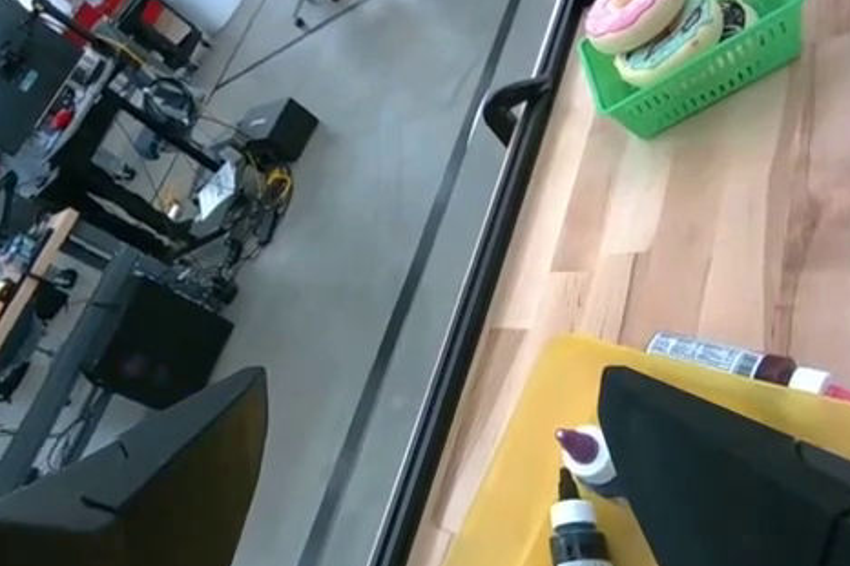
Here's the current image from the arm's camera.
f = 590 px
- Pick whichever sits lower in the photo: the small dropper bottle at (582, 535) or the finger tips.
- The small dropper bottle at (582, 535).
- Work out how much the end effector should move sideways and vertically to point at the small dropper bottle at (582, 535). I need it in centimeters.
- 11 centimeters right / 21 centimeters down.
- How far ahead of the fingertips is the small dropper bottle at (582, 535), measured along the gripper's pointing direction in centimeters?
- Approximately 18 centimeters.
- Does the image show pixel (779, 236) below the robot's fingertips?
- No.
